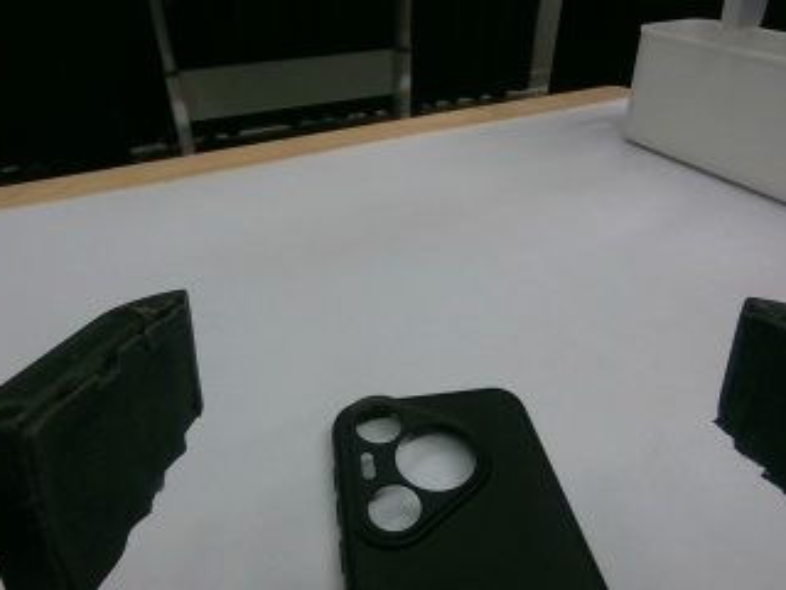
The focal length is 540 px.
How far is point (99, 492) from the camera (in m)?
0.066
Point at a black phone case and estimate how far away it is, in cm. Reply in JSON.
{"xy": [494, 537], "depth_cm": 16.8}
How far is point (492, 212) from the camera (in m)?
0.370
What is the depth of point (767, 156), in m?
0.385
